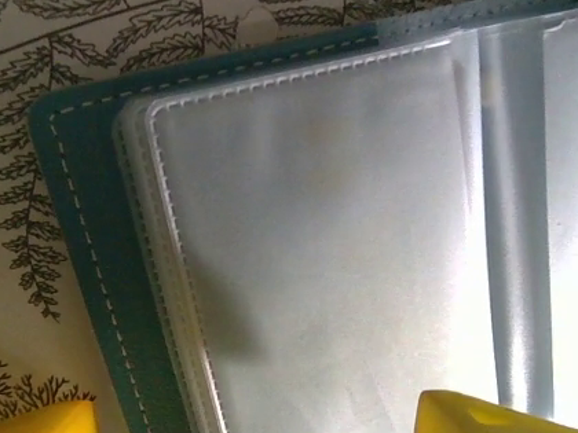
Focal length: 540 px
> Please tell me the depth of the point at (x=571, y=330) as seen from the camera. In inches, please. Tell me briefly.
Approximately 4.7 inches.
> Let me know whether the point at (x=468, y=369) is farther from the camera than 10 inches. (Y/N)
N
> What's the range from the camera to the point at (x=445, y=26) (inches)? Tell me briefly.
The depth is 3.8 inches.
